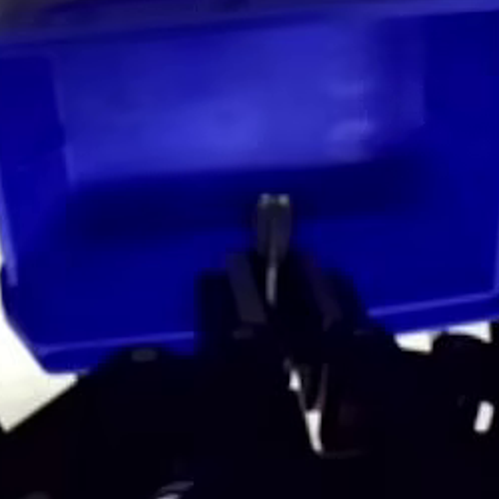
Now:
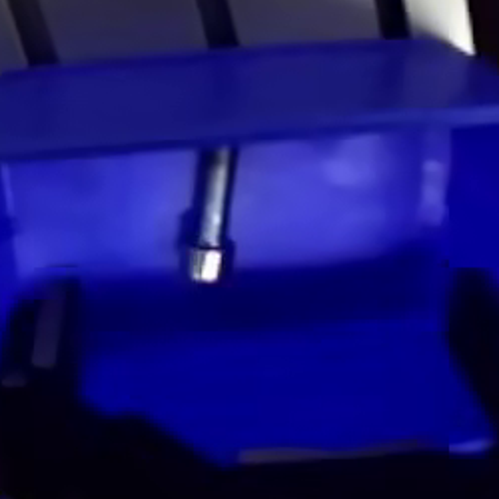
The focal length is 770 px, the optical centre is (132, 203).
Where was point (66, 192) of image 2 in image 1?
[108, 103]
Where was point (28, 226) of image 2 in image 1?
[76, 134]
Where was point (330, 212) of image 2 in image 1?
[328, 118]
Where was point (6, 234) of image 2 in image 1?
[58, 140]
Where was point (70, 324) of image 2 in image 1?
on the gripper
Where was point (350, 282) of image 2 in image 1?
[348, 180]
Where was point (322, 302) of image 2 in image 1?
[325, 198]
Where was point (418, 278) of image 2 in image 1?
[406, 177]
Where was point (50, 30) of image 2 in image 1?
out of view
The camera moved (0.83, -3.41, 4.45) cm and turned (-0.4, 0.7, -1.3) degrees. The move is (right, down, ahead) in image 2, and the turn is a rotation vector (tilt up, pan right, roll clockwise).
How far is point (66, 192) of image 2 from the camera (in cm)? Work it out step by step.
Match in image 1: (108, 103)
Lens distortion: small
Corrected for the turn = (108, 103) rotated by (0.4, -0.7, 1.3) degrees = (101, 97)
Parallax in y = 97 - 192 = -95 px
Pixels from centre = 97 - 203 = -106 px
Depth = (focal length * move down - pixels from centre * move ahead) / parallax = (770 * (-3.41) - (-106) * 4.45) / (-95) = (-2625.7 - (-471.7)) / (-95) = -2154 / (-95) = 22.7 cm
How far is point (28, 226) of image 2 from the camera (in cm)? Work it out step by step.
Match in image 1: (76, 134)
Lens distortion: small
Corrected for the turn = (76, 134) rotated by (0.4, -0.7, 1.3) degrees = (68, 127)
Parallax in y = 127 - 226 = -99 px
Pixels from centre = 127 - 203 = -76 px
Depth = (focal length * move down - pixels from centre * move ahead) / parallax = (770 * (-3.41) - (-76) * 4.45) / (-99) = (-2625.7 - (-338.2)) / (-99) = -2287.5 / (-99) = 23.1 cm
